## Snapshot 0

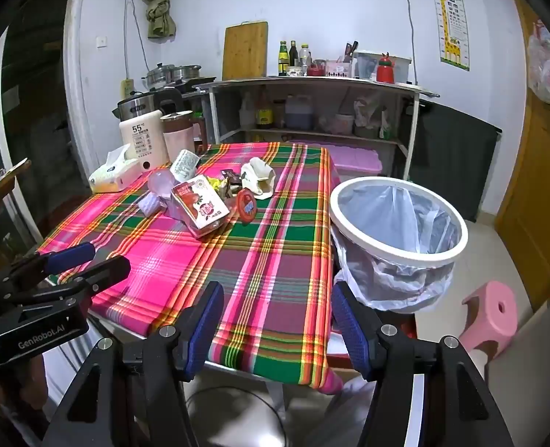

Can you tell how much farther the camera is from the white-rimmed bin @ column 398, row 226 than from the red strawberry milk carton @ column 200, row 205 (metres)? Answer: ~0.142 m
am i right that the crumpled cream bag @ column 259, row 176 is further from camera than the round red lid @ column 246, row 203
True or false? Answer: True
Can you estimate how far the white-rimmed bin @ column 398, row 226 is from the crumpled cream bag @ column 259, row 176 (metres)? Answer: ~0.302 m
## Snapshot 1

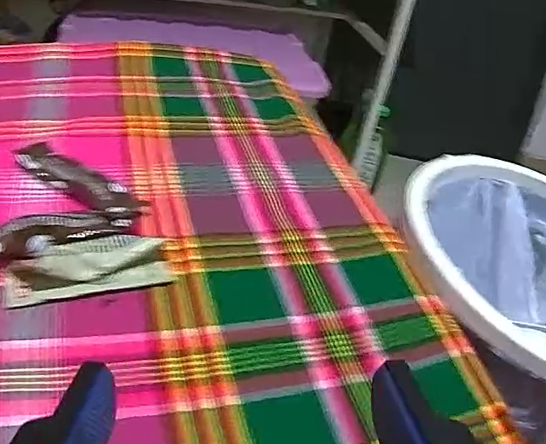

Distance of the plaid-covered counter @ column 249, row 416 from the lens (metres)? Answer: ~0.201 m
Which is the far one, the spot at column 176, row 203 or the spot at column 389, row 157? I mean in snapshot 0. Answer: The spot at column 389, row 157
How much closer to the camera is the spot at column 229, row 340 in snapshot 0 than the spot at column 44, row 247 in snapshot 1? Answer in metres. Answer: 0.061 m
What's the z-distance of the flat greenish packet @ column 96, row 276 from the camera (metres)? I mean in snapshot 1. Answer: ~0.232 m
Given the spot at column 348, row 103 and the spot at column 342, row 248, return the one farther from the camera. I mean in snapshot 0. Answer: The spot at column 348, row 103
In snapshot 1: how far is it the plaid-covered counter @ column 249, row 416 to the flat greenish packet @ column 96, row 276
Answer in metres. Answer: ~0.095 m
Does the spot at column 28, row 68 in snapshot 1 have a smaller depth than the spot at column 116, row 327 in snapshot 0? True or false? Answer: False
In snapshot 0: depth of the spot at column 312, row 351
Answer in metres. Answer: ~0.166 m
